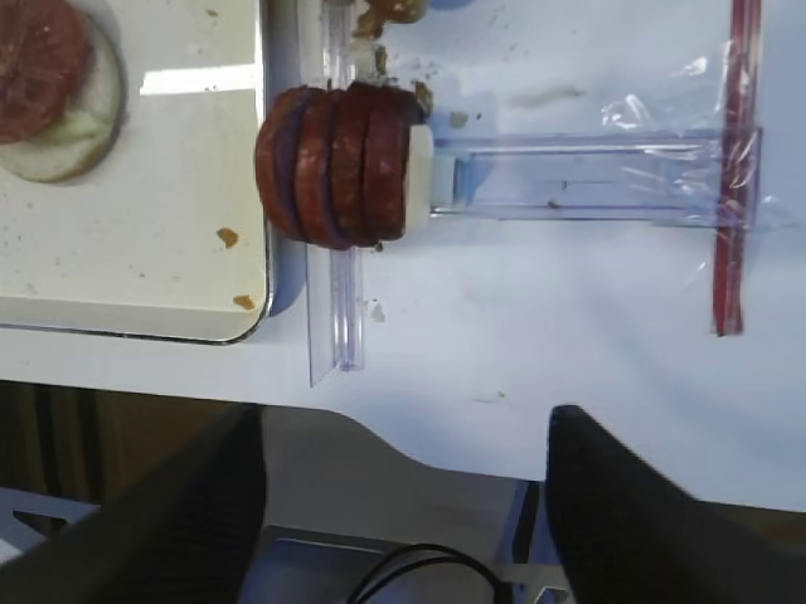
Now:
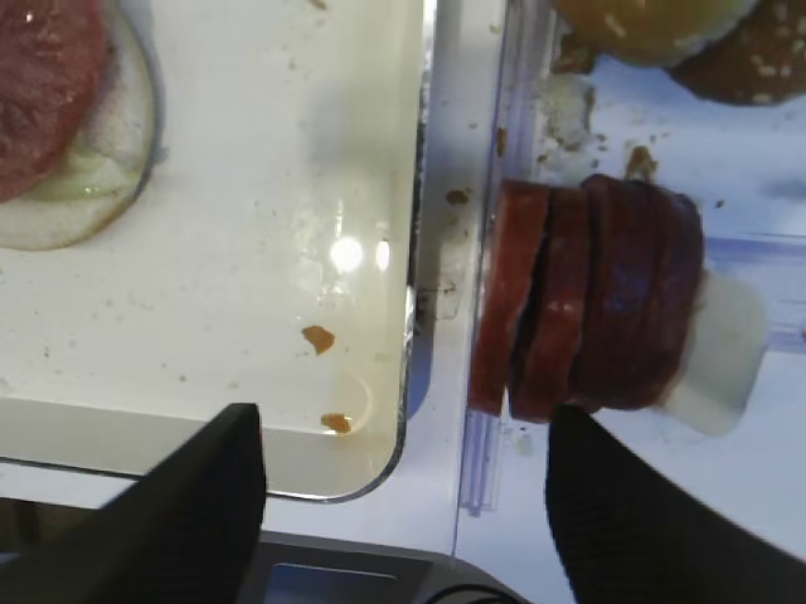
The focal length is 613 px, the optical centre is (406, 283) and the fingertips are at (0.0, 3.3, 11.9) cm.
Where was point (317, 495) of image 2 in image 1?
[219, 338]
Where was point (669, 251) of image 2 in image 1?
[377, 110]
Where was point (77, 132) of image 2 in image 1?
[66, 96]
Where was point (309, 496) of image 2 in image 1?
[213, 339]
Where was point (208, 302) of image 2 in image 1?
[157, 217]
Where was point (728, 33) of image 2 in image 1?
out of view
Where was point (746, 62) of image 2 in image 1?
out of view
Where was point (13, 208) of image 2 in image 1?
[29, 148]
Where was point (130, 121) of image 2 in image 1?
[101, 92]
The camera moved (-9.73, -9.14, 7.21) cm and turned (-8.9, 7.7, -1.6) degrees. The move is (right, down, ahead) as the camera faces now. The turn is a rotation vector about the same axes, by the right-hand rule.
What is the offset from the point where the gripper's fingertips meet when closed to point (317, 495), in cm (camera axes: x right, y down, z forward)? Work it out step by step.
In image 1: (219, 338)
Lens distortion: small
Corrected for the turn = (219, 338) rotated by (8.9, -7.7, 1.6) degrees = (124, 236)
Shift in y = 236 - 495 = -259 px
Pixels from centre = 236 - 283 = -47 px
Depth = (focal length * move down - pixels from centre * move ahead) / shift = (613 * (-9.14) - (-47) * 7.21) / (-259) = (-5602.82 - (-338.87)) / (-259) = -5263.95 / (-259) = 20.3 cm
Right of the camera = (x - centre x) * depth / focal length = (317 - 406) * 20.3 / 613 = -2.9 cm
Down from the camera = (y - centre y) * depth / focal length = (495 - 283) * 20.3 / 613 = 7.0 cm
Offset = (right, down, depth) - fingertips = (-2.9, 7.0, 20.3) - (0.0, 3.3, 11.9) = (-2.9, 3.7, 8.4) cm
Would the fingertips close on that exact spot? no
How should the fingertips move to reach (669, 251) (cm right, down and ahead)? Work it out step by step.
In image 1: (377, 110)
Lens distortion: small
Corrected for the turn = (377, 110) rotated by (8.9, -7.7, 1.6) degrees = (296, -4)
Shift in x = 296 - 669 = -373 px
Pixels from centre = 296 - 406 = -110 px
Depth = (focal length * move right - pixels from centre * move ahead) / shift = (613 * (-9.73) - (-110) * 7.21) / (-373) = (-5964.49 - (-793.1)) / (-373) = -5171.39 / (-373) = 13.9 cm
Right of the camera = (x - centre x) * depth / focal length = (669 - 406) * 13.9 / 613 = 6.0 cm
Down from the camera = (y - centre y) * depth / focal length = (251 - 283) * 13.9 / 613 = -0.7 cm
Offset = (right, down, depth) - fingertips = (6.0, -0.7, 13.9) - (0.0, 3.3, 11.9) = (6.0, -4.0, 2.0) cm
Would the fingertips close on that exact spot? no
